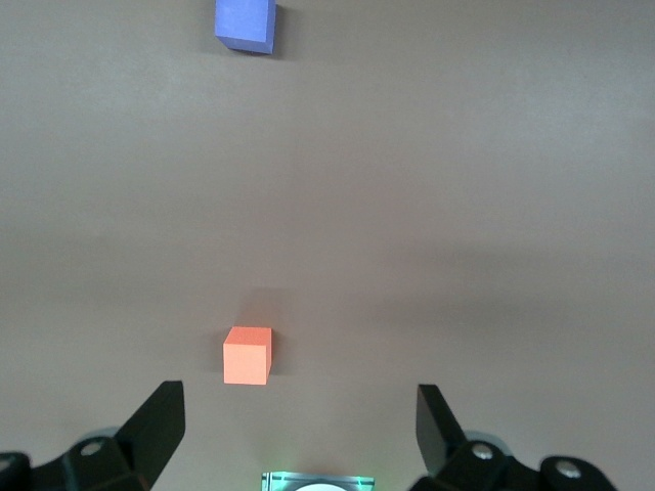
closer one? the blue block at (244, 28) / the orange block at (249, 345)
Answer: The blue block.
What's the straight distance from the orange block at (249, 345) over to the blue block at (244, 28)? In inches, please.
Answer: 16.1 inches.
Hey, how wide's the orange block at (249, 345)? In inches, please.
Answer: 2.7 inches.
